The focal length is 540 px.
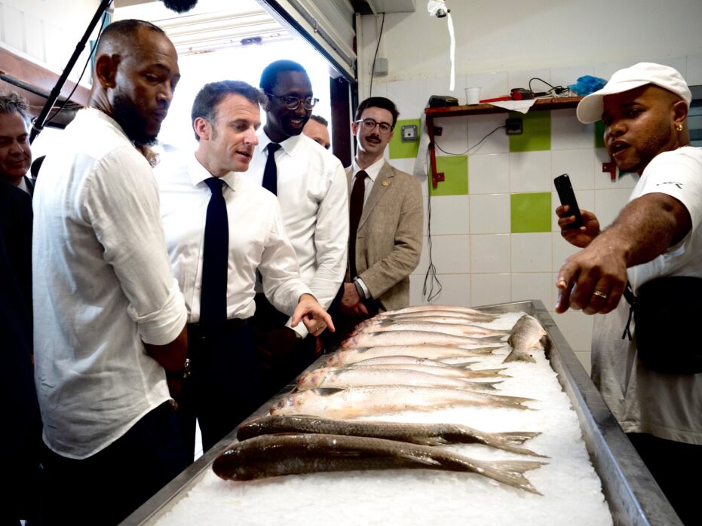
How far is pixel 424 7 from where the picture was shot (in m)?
4.58

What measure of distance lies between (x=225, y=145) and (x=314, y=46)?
1.83 m

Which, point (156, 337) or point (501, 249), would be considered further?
point (501, 249)

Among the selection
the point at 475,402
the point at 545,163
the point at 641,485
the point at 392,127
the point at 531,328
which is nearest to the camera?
the point at 641,485

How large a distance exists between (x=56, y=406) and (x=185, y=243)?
29.5 inches

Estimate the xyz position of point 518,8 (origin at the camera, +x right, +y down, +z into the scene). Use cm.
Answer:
(139, -211, 444)

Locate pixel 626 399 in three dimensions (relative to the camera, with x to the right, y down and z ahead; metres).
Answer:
(0.94, 0.47, 1.81)

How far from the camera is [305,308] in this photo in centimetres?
215

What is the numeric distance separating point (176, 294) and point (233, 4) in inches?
127

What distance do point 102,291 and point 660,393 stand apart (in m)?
1.76

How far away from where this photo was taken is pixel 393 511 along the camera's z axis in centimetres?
95

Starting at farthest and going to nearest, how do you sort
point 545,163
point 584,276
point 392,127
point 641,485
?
point 545,163
point 392,127
point 584,276
point 641,485

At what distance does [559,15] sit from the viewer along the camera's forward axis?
4367 millimetres

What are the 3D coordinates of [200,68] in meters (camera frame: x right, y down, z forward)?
(-1.34, -1.74, 4.82)

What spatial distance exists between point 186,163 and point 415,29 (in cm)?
313

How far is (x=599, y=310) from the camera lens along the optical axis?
1113mm

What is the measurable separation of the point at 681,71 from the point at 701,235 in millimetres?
3244

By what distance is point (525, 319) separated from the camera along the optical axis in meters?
2.22

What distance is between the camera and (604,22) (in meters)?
4.31

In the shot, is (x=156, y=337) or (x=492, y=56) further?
(x=492, y=56)

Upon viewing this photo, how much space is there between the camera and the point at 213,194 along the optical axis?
2195 millimetres

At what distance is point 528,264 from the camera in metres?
4.49

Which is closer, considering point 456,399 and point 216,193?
point 456,399
